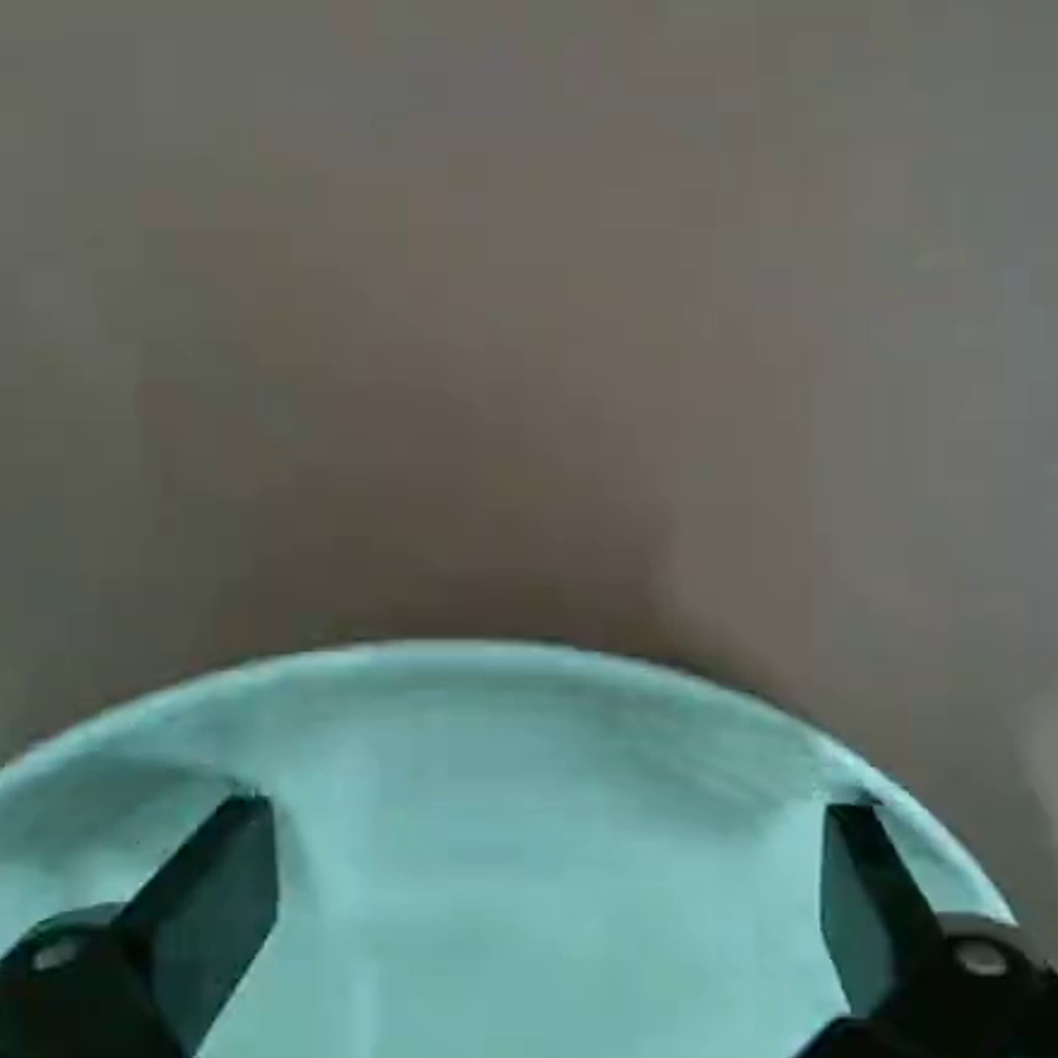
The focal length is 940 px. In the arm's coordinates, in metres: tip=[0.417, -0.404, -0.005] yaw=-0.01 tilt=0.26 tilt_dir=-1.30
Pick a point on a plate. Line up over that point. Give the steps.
Plate: at (530, 775)
Where the gripper would land: (556, 813)
Error right in the picture ~ -0.004 m
Error up in the picture ~ 0.013 m
Picture right, in the arm's axes = (cos(yaw), sin(yaw)) = (cos(-0.01), sin(-0.01)) = (1.000, -0.010)
Picture up, in the arm's axes = (-sin(yaw), cos(yaw)) = (0.010, 1.000)
Move = error right * picture right + error up * picture up = -0.004 * (1.000, -0.010) + 0.013 * (0.010, 1.000) = (-0.004, 0.013) m
New position = tip + move = (0.417, -0.404) + (-0.004, 0.013) = (0.413, -0.391) m
Length of the move = sqrt((-0.004)**2 + 0.013**2) = 0.014 m
Lined up before moving (within 0.02 m)? 0.014 < 0.02, so yes
